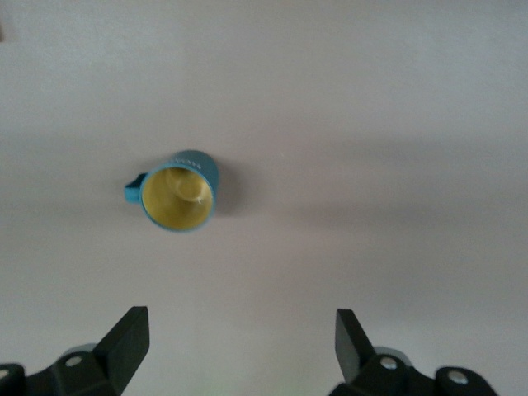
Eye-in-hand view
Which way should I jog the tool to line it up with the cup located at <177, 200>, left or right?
Left

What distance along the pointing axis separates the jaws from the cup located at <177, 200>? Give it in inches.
~11.3 inches

